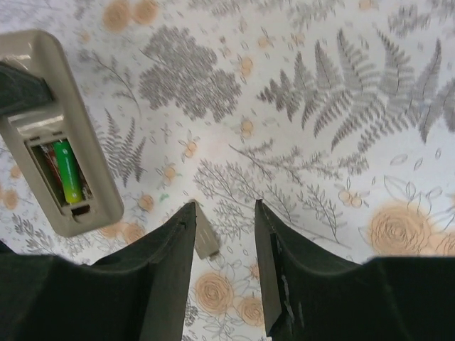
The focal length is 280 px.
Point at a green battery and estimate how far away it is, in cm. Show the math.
Position in the image: (67, 163)
Edge pixels: (61, 141), (76, 202)
Size in the image = √((76 - 61)² + (202 - 141)²) = 63 px
Actual size ≈ 4.2 cm
Depth = focal length × actual size / size in the image = 280 × 4.2 / 63 = 18.7 cm
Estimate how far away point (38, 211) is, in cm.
36.1
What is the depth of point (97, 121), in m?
0.33
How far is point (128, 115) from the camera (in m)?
0.31
